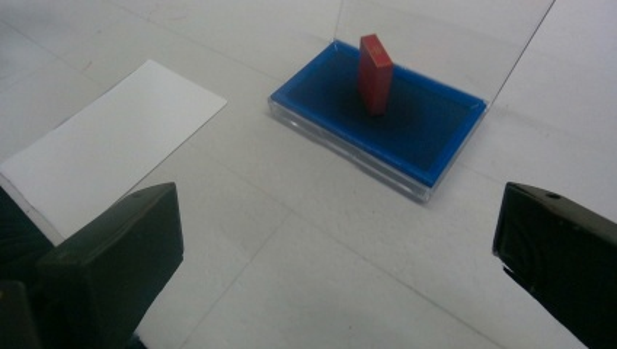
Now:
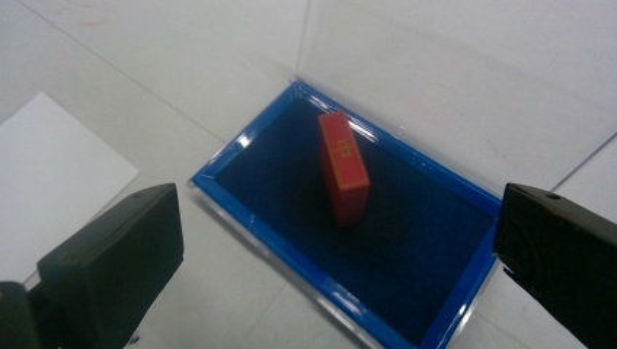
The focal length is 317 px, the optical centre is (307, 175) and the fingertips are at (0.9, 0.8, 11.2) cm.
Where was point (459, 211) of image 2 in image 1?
[448, 105]
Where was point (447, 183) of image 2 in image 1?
[440, 92]
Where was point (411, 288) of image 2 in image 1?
[419, 144]
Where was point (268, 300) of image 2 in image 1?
[326, 165]
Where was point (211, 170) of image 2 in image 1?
[283, 91]
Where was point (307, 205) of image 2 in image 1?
[350, 106]
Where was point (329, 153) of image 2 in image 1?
[368, 53]
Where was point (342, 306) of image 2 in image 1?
[376, 154]
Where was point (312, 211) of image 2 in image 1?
[353, 108]
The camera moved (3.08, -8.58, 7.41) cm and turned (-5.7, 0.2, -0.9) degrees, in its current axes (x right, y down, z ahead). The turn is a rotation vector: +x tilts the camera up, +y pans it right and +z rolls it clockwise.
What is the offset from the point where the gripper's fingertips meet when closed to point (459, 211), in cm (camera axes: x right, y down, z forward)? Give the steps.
Same point in image 1: (448, 105)
Lens distortion: small
With the camera's turn undone = (448, 105) rotated by (5.7, -0.2, 0.9) degrees = (452, 74)
Shift in y = 74 − 211 = -137 px
Pixels from centre = 74 − 175 = -101 px
Depth = (focal length × move down − pixels from centre × move ahead) / shift = (317 × (-8.58) − (-101) × 7.41) / (-137) = (-2719.86 − (-748.41)) / (-137) = -1971.45 / (-137) = 14.4 cm
Right of the camera = (x − centre x) × depth / focal length = (459 − 307) × 14.4 / 317 = 6.9 cm
Down from the camera = (y − centre y) × depth / focal length = (211 − 175) × 14.4 / 317 = 1.6 cm
Offset = (right, down, depth) − fingertips = (6.9, 1.6, 14.4) − (0.9, 0.8, 11.2) = (6.0, 0.8, 3.2) cm
Is that point where the fingertips would close? no
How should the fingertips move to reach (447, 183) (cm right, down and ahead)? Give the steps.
Same point in image 1: (440, 92)
Lens distortion: small
With the camera's turn undone = (440, 92) rotated by (5.7, -0.2, 0.9) degrees = (444, 60)
Shift in y = 60 − 183 = -123 px
Pixels from centre = 60 − 175 = -115 px
Depth = (focal length × move down − pixels from centre × move ahead) / shift = (317 × (-8.58) − (-115) × 7.41) / (-123) = (-2719.86 − (-852.15)) / (-123) = -1867.71 / (-123) = 15.2 cm
Right of the camera = (x − centre x) × depth / focal length = (447 − 307) × 15.2 / 317 = 6.7 cm
Down from the camera = (y − centre y) × depth / focal length = (183 − 175) × 15.2 / 317 = 0.4 cm
Offset = (right, down, depth) − fingertips = (6.7, 0.4, 15.2) − (0.9, 0.8, 11.2) = (5.8, -0.4, 4.0) cm
Is that point where the fingertips would close? no
